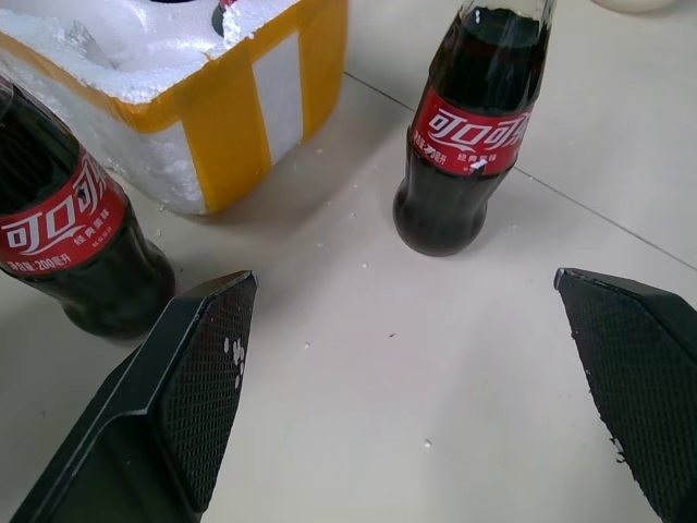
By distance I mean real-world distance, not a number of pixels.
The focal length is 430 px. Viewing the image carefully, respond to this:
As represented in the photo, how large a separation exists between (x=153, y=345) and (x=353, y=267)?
21.1 cm

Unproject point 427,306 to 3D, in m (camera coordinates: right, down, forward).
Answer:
(0.052, 0.028, 0.263)

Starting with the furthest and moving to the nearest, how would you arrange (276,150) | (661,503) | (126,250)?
(276,150) > (126,250) > (661,503)

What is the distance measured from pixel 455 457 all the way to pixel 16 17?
0.970ft

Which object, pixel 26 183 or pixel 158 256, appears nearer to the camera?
pixel 26 183

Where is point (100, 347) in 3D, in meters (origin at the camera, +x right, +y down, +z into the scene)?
(-0.135, 0.048, 0.238)

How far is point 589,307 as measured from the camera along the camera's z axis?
88 millimetres

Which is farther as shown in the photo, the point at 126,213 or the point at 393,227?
the point at 393,227

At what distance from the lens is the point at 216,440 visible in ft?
0.24

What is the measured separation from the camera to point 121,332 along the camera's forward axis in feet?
0.76

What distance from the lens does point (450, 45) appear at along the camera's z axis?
0.18m

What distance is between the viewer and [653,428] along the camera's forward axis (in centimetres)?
6.9

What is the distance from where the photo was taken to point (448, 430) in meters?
0.23

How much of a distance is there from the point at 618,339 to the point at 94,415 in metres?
0.09

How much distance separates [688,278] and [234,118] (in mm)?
306

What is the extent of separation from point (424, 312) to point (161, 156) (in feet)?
0.55

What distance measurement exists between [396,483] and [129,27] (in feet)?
1.06

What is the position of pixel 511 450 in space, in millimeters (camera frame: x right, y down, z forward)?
(87, 98, 220)

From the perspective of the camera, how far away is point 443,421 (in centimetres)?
22.8

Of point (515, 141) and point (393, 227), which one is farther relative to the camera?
point (393, 227)

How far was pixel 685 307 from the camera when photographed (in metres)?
0.07

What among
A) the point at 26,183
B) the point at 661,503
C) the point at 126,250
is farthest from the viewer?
the point at 126,250

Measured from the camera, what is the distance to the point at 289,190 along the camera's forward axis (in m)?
0.30
